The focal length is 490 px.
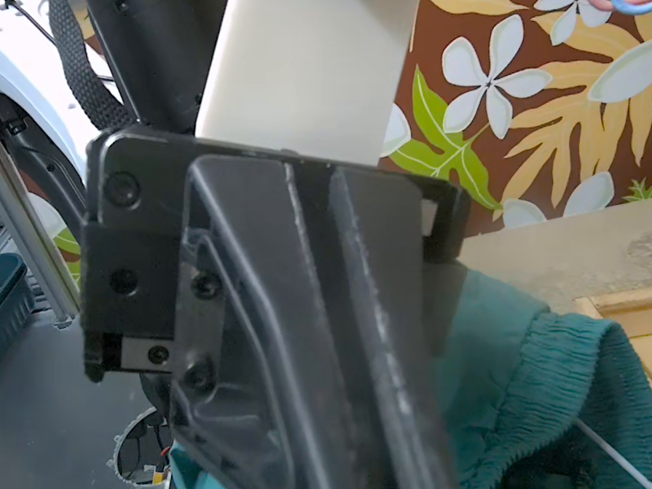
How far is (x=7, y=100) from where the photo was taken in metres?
0.37

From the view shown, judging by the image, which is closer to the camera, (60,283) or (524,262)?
(524,262)

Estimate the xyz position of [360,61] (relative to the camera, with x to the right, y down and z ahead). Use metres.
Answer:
(0.008, -0.040, 0.121)

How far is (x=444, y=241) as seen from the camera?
0.14 meters

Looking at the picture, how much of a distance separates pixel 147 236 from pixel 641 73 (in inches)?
30.46

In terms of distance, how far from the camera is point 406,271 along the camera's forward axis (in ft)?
0.30

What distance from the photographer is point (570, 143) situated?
74.1cm

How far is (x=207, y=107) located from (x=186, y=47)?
70 millimetres

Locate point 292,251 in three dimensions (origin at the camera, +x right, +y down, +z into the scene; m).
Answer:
(-0.006, 0.001, 0.085)

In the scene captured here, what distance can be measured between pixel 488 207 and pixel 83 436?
0.63m

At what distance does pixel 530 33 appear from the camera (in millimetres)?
660

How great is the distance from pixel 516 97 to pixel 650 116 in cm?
20.1

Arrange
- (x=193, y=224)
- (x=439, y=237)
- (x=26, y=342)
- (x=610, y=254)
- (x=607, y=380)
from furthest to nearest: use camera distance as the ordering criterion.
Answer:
(x=26, y=342) > (x=610, y=254) > (x=607, y=380) > (x=439, y=237) > (x=193, y=224)

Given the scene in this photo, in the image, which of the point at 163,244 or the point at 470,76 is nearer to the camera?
the point at 163,244

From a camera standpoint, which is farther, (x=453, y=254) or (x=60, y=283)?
(x=60, y=283)

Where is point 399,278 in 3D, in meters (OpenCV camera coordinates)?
(0.013, 0.006, 0.088)

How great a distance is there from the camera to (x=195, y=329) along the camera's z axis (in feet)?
0.36

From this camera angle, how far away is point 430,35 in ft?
2.11

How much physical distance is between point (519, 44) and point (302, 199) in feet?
2.15

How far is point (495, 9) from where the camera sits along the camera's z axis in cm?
64.0

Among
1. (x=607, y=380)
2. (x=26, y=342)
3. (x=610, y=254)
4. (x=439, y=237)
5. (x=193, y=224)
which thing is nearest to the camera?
(x=193, y=224)

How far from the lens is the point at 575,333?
0.927 ft

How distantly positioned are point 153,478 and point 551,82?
0.67 metres
